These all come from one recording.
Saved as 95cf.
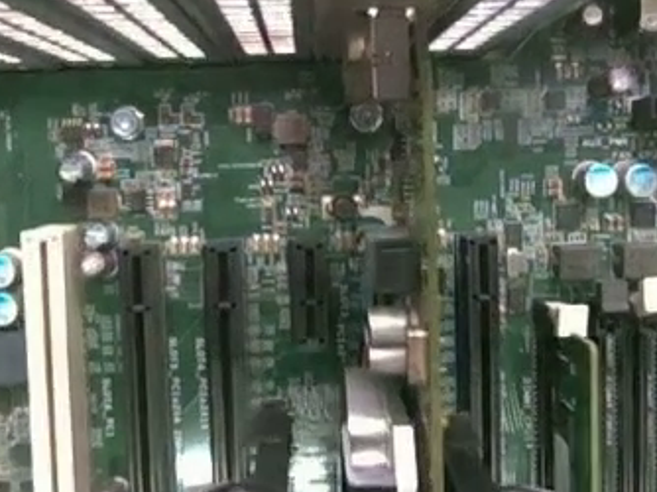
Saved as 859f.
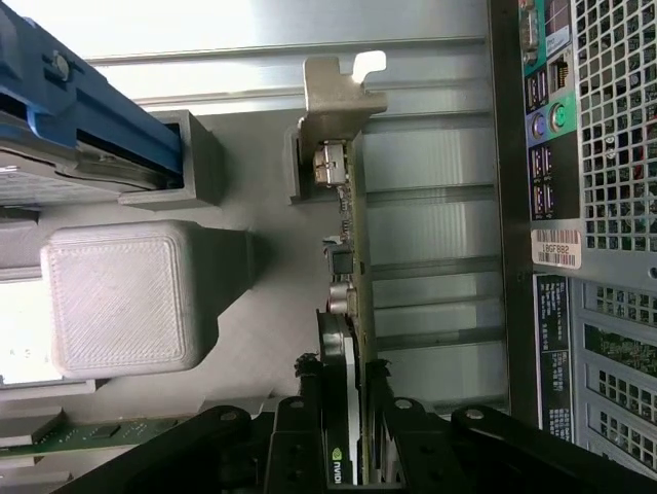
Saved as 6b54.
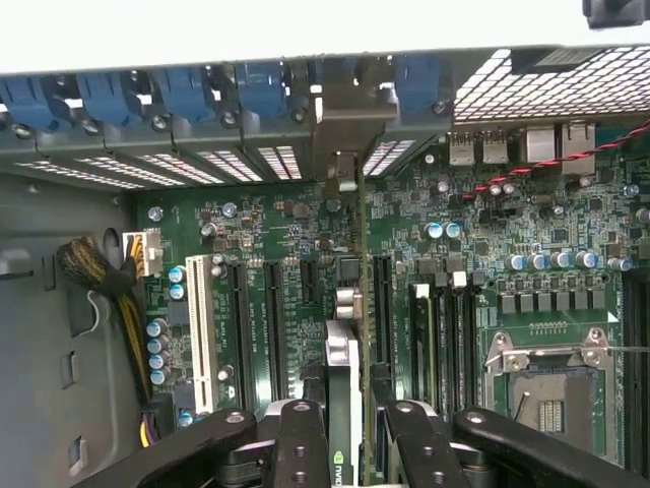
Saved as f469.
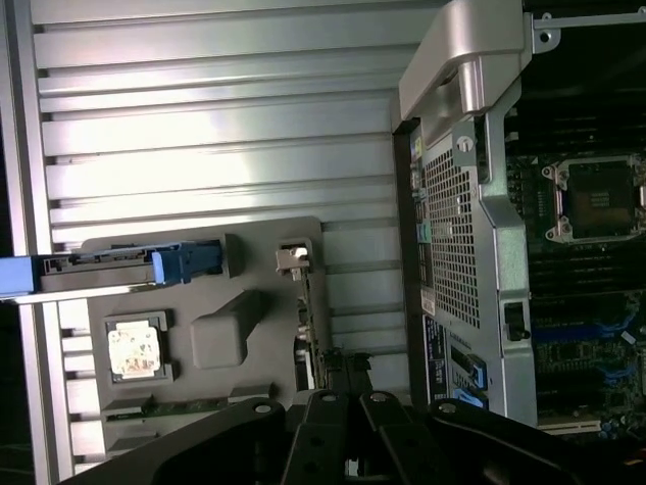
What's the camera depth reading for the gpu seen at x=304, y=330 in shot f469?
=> 0.295 m
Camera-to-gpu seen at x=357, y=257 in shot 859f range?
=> 0.145 m
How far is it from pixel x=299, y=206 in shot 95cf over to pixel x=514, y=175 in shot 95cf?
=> 0.053 m
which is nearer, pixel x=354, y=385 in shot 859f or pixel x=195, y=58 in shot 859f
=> pixel x=354, y=385 in shot 859f
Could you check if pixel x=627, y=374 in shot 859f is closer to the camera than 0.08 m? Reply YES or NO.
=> NO
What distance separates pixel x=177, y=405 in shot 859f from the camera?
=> 0.215 m
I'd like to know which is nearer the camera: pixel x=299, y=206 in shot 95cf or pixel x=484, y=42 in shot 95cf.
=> pixel x=484, y=42 in shot 95cf
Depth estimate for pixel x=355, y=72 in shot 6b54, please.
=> 0.105 m
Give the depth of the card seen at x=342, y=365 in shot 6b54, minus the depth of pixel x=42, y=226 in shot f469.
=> -0.240 m
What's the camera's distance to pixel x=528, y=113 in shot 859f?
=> 0.199 m
